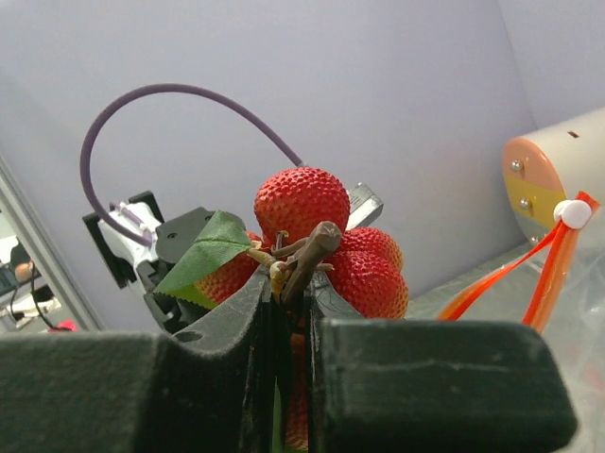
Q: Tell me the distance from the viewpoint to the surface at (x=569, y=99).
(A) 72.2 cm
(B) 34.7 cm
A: (A) 72.2 cm
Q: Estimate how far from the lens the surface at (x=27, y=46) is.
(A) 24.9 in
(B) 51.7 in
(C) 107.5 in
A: (A) 24.9 in
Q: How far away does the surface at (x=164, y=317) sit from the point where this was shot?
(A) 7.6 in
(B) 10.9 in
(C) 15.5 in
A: (B) 10.9 in
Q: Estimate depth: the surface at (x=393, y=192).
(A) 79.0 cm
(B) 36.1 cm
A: (A) 79.0 cm
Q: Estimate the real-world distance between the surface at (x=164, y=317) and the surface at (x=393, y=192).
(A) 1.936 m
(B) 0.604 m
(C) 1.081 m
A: (B) 0.604 m
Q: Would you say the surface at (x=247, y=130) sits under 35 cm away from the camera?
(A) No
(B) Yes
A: (A) No
